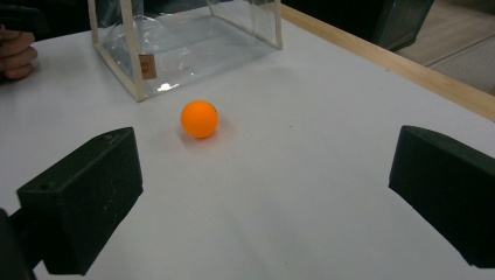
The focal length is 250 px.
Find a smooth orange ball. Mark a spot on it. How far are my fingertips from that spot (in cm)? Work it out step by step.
Where the fingertips would meet: at (267, 154), depth ≈ 11.2 cm
Smooth orange ball: at (199, 116), depth ≈ 25.9 cm
Forward = object depth - fingertip depth = 25.9 - 11.2 = 14.7 cm
Right of the fingertips ≈ -5.8 cm
Down from the fingertips ≈ -3.1 cm
Total distance = sqrt(forward^2 + right^2 + down^2) = sqrt(14.7^2 + (-5.8)^2 + (-3.1)^2) = 16.1 cm
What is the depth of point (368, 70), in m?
0.380
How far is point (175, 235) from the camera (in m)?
0.206
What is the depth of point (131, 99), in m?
0.334
